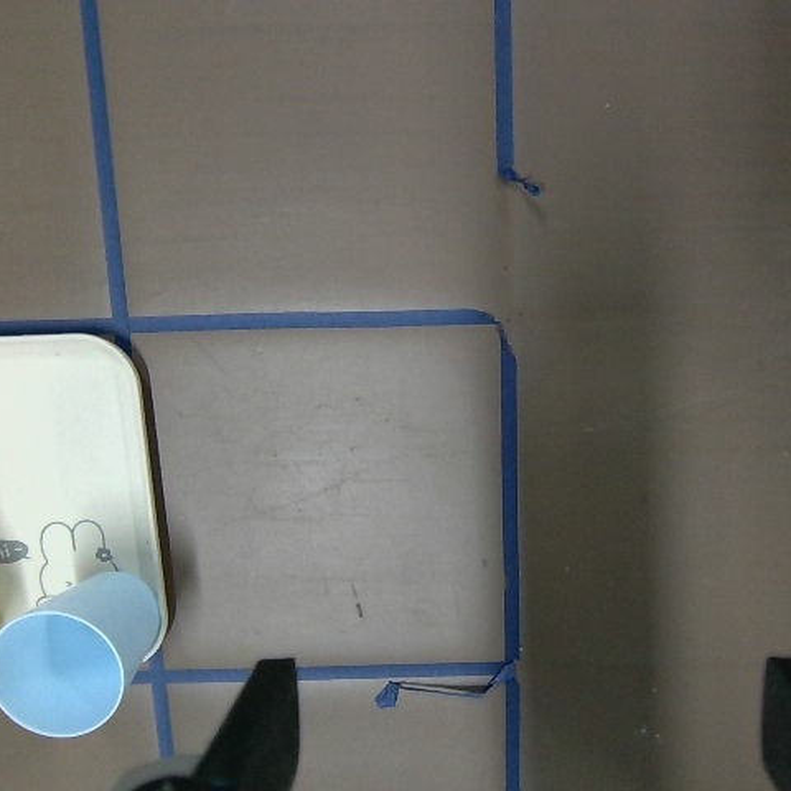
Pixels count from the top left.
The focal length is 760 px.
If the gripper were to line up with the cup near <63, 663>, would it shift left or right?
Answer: left
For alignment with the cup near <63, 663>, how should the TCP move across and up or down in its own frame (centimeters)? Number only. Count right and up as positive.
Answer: (-27.4, -14.3)
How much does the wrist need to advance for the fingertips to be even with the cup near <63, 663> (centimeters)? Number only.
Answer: 29.9
